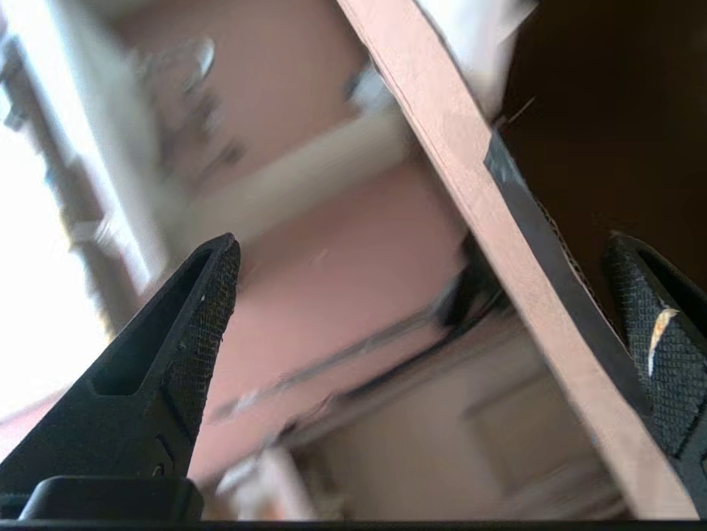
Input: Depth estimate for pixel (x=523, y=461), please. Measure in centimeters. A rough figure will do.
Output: 126
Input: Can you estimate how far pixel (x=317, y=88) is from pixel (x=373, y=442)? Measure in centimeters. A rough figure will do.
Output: 107
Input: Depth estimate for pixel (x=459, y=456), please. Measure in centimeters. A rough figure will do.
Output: 130
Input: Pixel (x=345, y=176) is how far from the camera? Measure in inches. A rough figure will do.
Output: 55
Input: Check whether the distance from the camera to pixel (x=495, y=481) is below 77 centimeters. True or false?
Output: False
